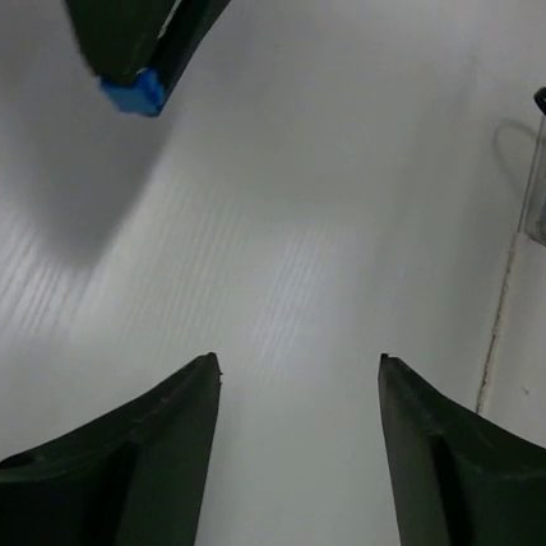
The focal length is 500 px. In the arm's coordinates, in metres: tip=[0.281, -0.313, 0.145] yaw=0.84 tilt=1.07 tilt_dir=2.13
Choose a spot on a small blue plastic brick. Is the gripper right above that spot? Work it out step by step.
Small blue plastic brick: at (143, 96)
Where the gripper would land: (192, 372)
Gap right in the image: about -0.050 m
Gap up in the image: about 0.064 m
Image right, in the arm's axes = (cos(yaw), sin(yaw)) = (cos(0.84), sin(0.84)) = (0.667, 0.745)
Image up, in the arm's axes = (-sin(yaw), cos(yaw)) = (-0.745, 0.667)
Move = gap right * image right + gap up * image up = -0.050 * (0.667, 0.745) + 0.064 * (-0.745, 0.667) = (-0.081, 0.005) m
Goal = tip + move = (0.281, -0.313) + (-0.081, 0.005) = (0.200, -0.308) m
Distance to move = sqrt((-0.081)^2 + 0.005^2) = 0.081 m
Lined up (within 0.02 m)? 0.081 >= 0.02, so no
